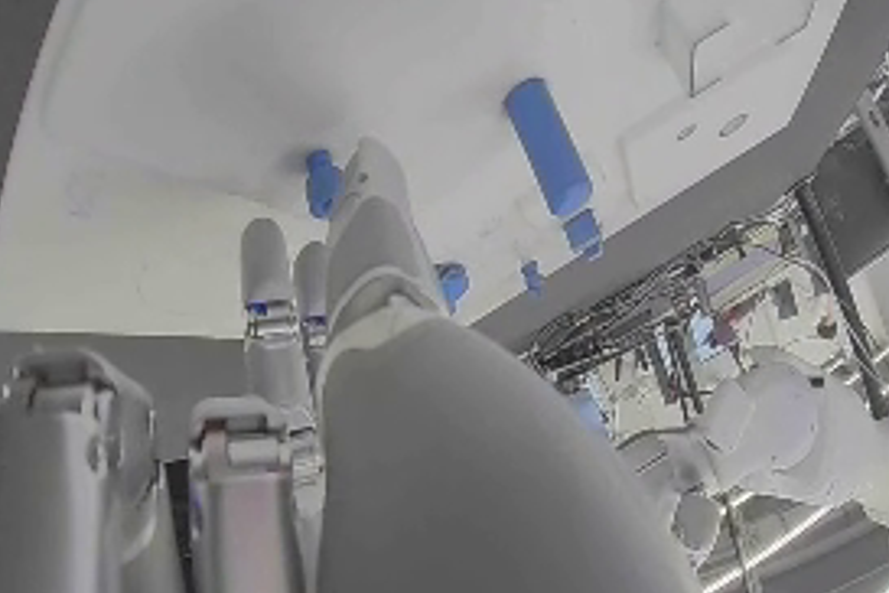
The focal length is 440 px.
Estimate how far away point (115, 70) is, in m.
0.09
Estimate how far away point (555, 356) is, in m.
0.84
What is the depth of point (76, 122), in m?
0.09
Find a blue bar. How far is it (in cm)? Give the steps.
Position in the image: (564, 187)
Edges: (521, 86), (577, 211)
Size in the image = sqrt((577 - 521)^2 + (211 - 86)^2) = 137 px
Physical size ≈ 4.3 cm
Depth = focal length * physical size / size in the image = 440 * 4.3 / 137 = 13.8 cm
